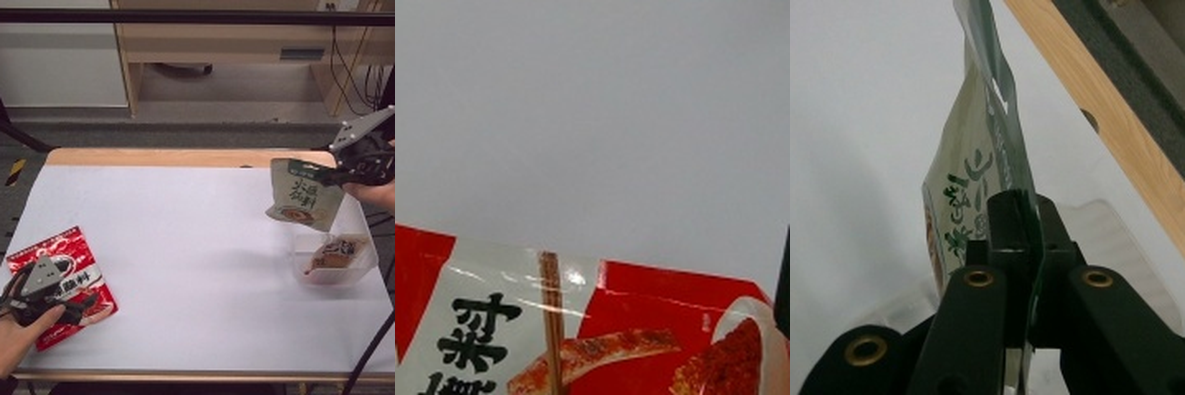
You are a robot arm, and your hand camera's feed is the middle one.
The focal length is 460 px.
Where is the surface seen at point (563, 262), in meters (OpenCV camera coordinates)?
(-0.011, 0.023, 0.161)

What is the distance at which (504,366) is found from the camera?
136mm

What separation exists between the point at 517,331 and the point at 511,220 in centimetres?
5.5

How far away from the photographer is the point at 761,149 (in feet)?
0.681

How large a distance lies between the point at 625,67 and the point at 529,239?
116 mm

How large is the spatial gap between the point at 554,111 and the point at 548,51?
0.172ft

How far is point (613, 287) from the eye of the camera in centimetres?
15.2

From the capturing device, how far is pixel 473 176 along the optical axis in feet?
0.662

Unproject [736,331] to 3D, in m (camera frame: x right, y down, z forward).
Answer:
(0.043, 0.040, 0.141)

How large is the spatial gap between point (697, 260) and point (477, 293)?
3.20 inches

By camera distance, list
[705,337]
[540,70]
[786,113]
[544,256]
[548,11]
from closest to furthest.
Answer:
[705,337]
[544,256]
[786,113]
[540,70]
[548,11]

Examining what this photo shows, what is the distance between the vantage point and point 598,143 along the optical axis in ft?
0.698

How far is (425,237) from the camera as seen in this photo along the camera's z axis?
0.572ft

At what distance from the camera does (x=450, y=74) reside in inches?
9.83

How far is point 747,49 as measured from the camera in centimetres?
25.4

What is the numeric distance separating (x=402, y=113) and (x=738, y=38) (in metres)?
0.184

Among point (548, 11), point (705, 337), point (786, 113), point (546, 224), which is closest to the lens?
point (705, 337)

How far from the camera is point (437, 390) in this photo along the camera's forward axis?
0.443ft

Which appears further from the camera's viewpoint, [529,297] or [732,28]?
[732,28]

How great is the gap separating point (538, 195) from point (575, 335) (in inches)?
2.83

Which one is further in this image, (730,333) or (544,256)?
(544,256)

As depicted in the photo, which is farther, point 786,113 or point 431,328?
point 786,113

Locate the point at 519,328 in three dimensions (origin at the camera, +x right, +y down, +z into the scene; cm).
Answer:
(-2.4, 4.3, 14.4)
